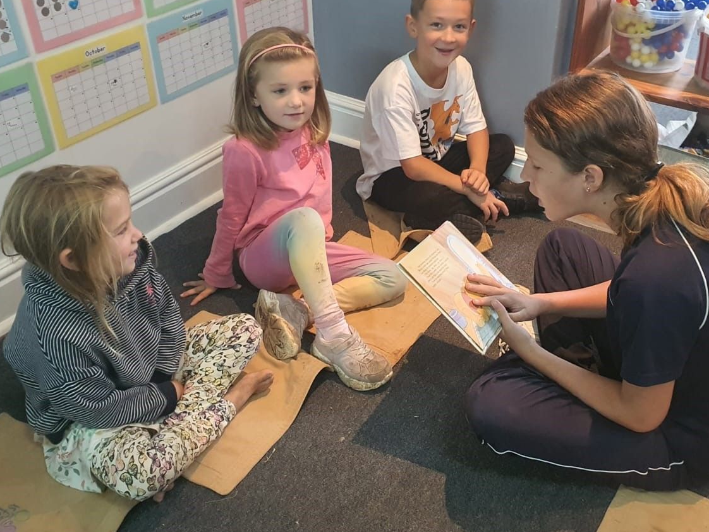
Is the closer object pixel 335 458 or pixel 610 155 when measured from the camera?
pixel 610 155

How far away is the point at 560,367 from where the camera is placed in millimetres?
1374

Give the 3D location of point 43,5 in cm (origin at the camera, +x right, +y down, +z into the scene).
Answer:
(-67, -56, 170)

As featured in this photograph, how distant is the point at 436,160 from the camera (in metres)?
2.16

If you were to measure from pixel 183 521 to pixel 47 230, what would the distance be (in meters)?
0.58

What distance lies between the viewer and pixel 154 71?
2009mm

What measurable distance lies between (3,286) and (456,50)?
1246mm

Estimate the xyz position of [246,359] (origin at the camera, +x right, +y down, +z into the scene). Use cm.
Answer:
(-23, 20, 164)

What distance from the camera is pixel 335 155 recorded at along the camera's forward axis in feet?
8.23

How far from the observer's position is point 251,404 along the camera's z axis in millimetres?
1628

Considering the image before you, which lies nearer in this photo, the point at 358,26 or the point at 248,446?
the point at 248,446

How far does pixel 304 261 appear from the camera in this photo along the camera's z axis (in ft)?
5.55

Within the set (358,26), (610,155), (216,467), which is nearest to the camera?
(610,155)

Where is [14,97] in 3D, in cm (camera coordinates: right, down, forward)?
(-74, -37, 172)

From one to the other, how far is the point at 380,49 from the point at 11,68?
3.61ft

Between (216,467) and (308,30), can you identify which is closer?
(216,467)

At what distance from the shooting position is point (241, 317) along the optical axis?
169 centimetres

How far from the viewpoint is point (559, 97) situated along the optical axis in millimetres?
1219

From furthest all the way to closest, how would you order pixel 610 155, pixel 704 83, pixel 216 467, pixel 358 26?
pixel 358 26 > pixel 704 83 > pixel 216 467 > pixel 610 155

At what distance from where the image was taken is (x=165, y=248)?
2.11 m

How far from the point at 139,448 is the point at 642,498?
0.93 meters

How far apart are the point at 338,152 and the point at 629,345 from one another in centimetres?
153

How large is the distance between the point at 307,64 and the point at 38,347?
821 mm
